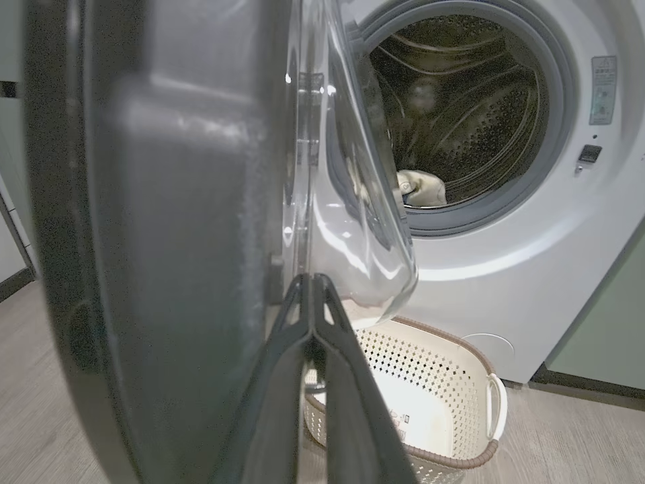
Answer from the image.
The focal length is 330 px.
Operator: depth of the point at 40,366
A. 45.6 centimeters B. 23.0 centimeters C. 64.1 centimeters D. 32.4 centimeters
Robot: C
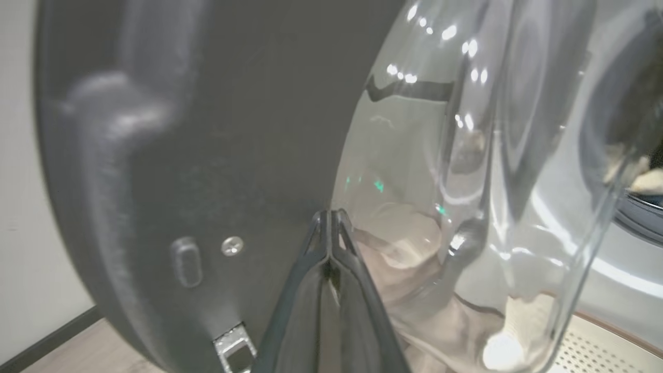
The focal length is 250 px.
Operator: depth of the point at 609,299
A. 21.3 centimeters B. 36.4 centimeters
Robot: B
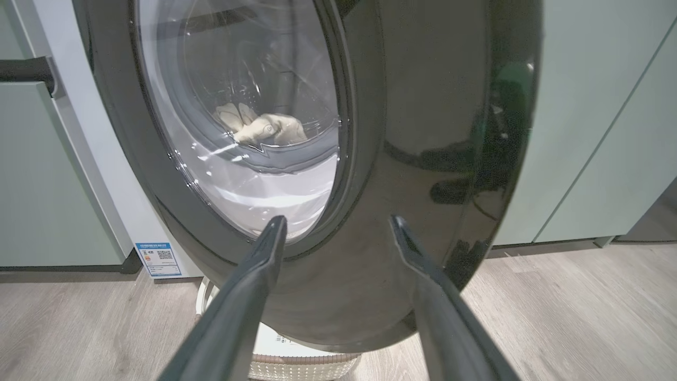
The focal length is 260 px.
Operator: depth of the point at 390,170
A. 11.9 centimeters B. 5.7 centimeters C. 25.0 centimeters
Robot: A
